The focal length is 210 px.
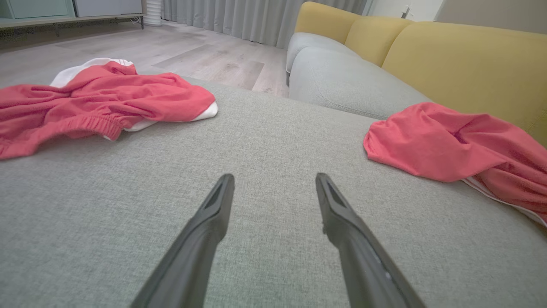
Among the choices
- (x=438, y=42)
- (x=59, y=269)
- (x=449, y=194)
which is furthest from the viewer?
(x=438, y=42)

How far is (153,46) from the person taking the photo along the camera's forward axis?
6.087 ft

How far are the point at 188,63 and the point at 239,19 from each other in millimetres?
2055

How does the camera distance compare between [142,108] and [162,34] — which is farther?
[162,34]

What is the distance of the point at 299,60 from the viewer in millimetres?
1289

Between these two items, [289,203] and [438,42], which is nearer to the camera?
[289,203]

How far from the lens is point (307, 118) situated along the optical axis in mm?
327

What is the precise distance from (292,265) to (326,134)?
0.195 meters

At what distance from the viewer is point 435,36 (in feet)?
3.344

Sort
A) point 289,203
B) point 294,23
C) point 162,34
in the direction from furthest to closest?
1. point 294,23
2. point 162,34
3. point 289,203

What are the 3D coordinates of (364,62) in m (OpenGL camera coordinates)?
(0.543, 0.607, -1.239)

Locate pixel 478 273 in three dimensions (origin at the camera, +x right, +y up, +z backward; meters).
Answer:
(0.171, -0.092, -0.165)

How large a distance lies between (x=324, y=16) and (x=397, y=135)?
2.748 meters

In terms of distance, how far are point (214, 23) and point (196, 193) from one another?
12.704 ft

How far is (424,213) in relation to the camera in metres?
0.204

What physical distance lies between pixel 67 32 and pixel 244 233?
8.683 feet

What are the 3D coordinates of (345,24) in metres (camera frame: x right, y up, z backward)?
(0.832, 1.627, -2.397)

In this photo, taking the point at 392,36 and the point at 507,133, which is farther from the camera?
the point at 392,36

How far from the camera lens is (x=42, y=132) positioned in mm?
168

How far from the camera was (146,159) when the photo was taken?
18.8 centimetres

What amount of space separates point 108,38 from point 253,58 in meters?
1.361

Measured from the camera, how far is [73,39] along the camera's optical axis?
5.151 ft

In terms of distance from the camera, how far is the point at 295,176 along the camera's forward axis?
0.687ft
